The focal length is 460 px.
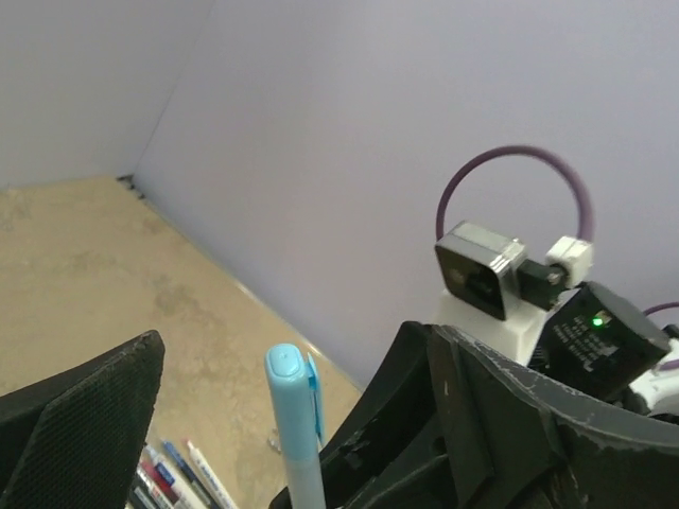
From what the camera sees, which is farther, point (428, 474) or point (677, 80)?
point (677, 80)

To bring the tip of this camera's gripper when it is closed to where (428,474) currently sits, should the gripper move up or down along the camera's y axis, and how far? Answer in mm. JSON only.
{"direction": "down", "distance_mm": 76}

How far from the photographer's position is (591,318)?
26.8 cm

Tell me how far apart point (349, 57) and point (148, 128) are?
417mm

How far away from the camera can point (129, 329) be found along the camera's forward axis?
0.618m

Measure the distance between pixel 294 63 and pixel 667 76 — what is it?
21.31 inches

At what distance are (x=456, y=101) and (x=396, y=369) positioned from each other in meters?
0.565

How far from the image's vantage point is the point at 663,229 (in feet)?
2.148

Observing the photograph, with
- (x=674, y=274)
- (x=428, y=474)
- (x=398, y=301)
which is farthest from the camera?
(x=398, y=301)

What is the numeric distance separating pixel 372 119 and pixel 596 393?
0.576m

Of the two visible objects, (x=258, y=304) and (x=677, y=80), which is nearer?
(x=677, y=80)

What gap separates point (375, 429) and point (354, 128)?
61.3 centimetres

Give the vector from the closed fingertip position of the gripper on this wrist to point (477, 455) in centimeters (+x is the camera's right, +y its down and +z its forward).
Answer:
(4.3, 2.0, -4.4)

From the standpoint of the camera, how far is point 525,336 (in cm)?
23.2

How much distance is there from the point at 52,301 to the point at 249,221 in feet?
1.248

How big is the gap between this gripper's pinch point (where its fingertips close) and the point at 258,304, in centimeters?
70.6

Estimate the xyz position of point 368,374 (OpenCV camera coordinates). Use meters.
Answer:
(0.055, 0.231, 0.874)

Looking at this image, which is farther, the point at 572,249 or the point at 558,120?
the point at 558,120

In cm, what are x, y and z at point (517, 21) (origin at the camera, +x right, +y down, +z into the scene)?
(25.0, -32.9, 64.8)

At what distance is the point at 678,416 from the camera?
455 millimetres

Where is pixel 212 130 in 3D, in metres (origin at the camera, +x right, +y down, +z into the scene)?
(-0.239, -0.232, 0.851)

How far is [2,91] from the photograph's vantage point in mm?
571

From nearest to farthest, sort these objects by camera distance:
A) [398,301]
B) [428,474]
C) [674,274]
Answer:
[428,474] < [674,274] < [398,301]

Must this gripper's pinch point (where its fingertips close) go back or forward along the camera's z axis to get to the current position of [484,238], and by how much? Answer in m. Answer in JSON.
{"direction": "forward", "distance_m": 0.086}

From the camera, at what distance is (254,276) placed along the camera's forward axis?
902 millimetres

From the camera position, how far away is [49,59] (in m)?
0.597

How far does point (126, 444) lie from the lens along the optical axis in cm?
11.3
